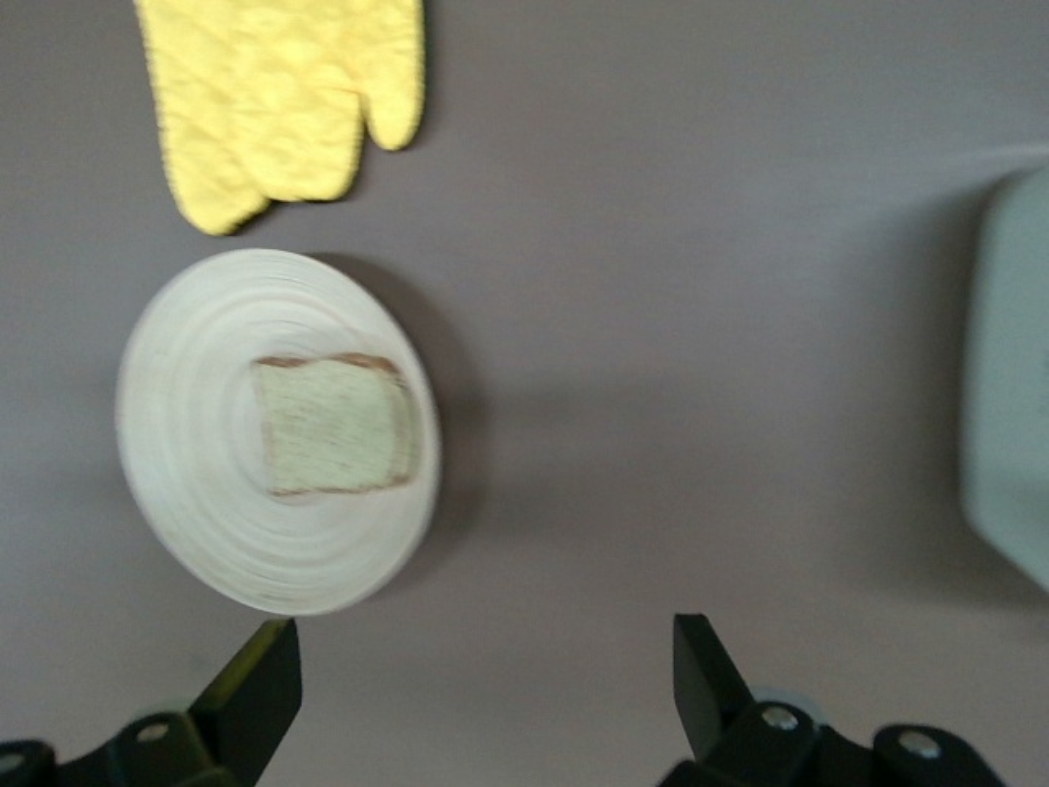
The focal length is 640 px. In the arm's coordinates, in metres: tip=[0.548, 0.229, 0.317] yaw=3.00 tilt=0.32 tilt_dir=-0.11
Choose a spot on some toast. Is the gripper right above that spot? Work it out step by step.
Toast: pixel (338, 427)
Going straight down, the gripper lands at: (645, 422)
Error right in the picture: about -0.242 m
Error up in the picture: about -0.007 m
Picture right, in the arm's axes = (cos(yaw), sin(yaw)) = (cos(3.00), sin(3.00)) = (-0.990, 0.141)
Picture up, in the arm's axes = (-sin(yaw), cos(yaw)) = (-0.141, -0.990)
Move = error right * picture right + error up * picture up = -0.242 * (-0.990, 0.141) + (-0.007) * (-0.141, -0.990) = (0.241, -0.027) m
Goal = tip + move = (0.548, 0.229) + (0.241, -0.027) = (0.789, 0.202) m
Distance to move = sqrt(0.241^2 + (-0.027)^2) = 0.243 m
Lined up (within 0.02 m)? 0.243 >= 0.02, so no
